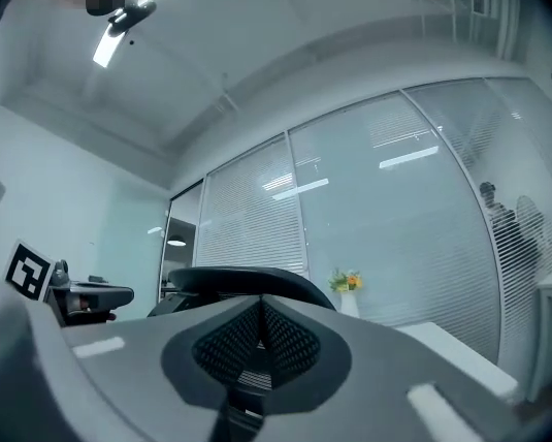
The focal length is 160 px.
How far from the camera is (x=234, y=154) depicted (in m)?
1.56

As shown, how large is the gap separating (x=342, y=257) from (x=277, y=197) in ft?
2.01

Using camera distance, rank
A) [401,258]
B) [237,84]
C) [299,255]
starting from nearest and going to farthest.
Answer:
[401,258] < [299,255] < [237,84]

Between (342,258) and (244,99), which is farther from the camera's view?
(244,99)

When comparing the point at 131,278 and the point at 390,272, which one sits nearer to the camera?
the point at 390,272

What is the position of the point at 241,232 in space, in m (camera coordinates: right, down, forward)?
(-0.268, 0.094, 1.202)

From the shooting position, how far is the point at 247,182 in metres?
1.36

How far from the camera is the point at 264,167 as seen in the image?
51.82 inches

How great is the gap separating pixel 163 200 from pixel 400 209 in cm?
274.9

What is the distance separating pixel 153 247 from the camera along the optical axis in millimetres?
1747

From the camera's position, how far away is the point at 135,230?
158.6cm

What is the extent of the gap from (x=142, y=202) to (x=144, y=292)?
1.23 m

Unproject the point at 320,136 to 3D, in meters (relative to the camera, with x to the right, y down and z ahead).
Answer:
(0.358, -0.664, 1.134)

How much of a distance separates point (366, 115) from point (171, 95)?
7.949 ft

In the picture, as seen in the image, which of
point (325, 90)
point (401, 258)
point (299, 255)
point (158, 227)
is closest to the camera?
point (401, 258)

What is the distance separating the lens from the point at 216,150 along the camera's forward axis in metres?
1.83

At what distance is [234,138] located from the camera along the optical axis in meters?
1.70

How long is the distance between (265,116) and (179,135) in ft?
5.84

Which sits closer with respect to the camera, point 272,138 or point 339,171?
point 339,171

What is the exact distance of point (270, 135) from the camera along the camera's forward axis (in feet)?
4.55

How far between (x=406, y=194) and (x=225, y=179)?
1.52m

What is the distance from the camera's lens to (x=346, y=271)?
2.582 ft

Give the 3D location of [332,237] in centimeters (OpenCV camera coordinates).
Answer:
(32.9, 9.2, 87.8)
